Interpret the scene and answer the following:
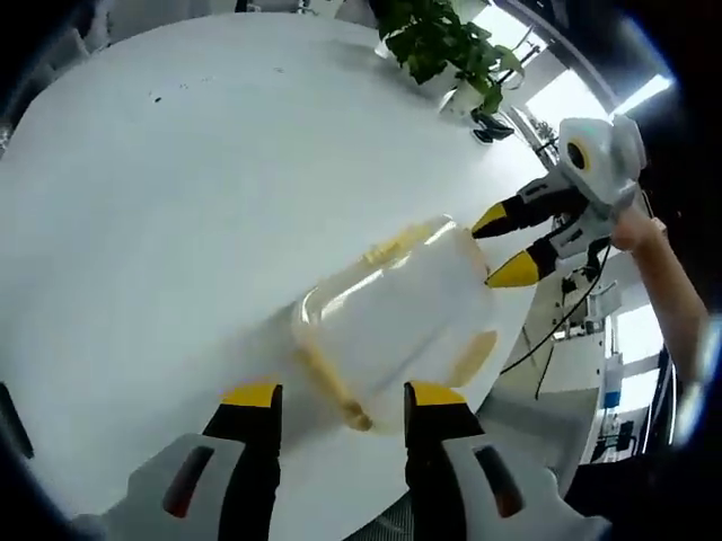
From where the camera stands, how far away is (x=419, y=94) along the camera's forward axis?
0.456 m

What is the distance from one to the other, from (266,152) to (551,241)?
290 mm

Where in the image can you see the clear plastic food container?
[389, 321]

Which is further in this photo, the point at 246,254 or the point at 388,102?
the point at 388,102

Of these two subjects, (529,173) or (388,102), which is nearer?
(388,102)

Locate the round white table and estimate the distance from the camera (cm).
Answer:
(169,225), 16.2 cm

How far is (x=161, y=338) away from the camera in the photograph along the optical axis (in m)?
0.136

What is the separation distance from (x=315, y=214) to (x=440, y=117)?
451mm

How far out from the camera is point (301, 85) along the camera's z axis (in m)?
0.288

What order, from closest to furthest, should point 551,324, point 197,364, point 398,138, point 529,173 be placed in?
point 197,364, point 398,138, point 529,173, point 551,324

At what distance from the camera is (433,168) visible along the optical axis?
1.146 feet

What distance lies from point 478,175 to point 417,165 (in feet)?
0.650

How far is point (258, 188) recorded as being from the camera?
0.210 metres

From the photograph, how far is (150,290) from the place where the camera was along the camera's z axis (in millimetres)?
141

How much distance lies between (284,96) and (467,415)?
0.391m

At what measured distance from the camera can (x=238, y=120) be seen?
22.2cm

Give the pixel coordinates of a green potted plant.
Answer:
(446,45)

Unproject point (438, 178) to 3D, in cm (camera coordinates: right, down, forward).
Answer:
(13.4, -15.0, 34.5)

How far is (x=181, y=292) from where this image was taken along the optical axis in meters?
0.154

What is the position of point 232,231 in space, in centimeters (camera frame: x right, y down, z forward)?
(-10.5, -3.6, 18.7)
